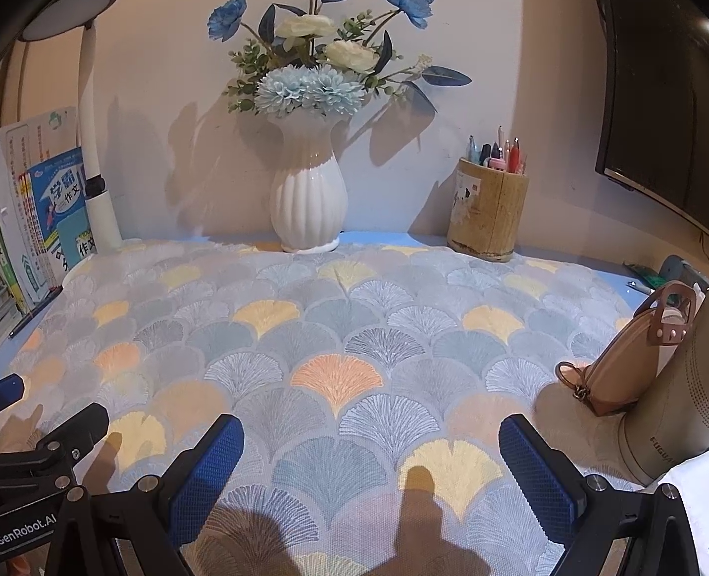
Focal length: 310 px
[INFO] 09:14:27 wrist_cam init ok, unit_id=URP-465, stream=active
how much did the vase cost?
Can't tell the price from a photo.
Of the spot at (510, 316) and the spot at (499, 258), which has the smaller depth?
The spot at (510, 316).
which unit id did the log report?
URP-465
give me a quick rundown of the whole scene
A table covered with a colorful fan-patterned cloth, with a white vase of flowers and a holder full of pens at the back. A brown item with a strap and a taupe cylindrical object sit on the right, and part of a dark screen shows at upper right. Black gripper jaws with blue pads reach in from the bottom.
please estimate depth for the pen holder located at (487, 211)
About 327 mm.
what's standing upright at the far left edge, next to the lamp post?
Books
